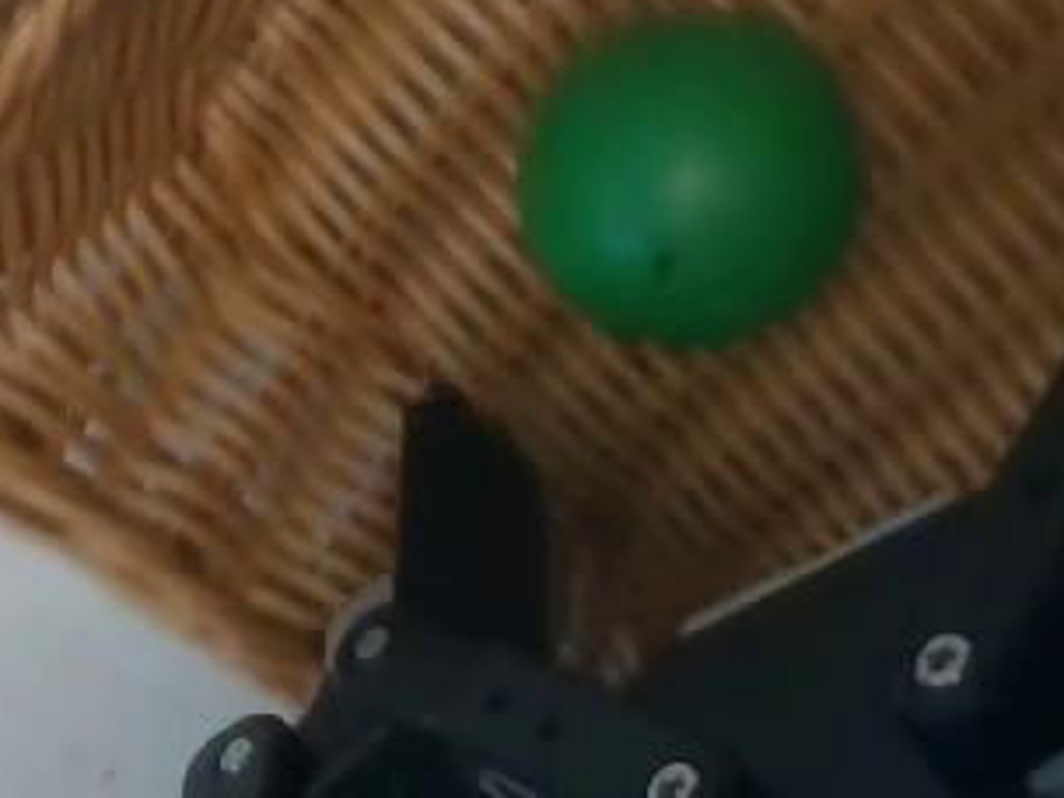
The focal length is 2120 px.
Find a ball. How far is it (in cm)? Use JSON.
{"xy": [694, 176], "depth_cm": 26.1}
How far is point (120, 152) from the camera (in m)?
0.293
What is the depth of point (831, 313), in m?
0.312
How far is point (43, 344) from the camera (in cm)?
29.3
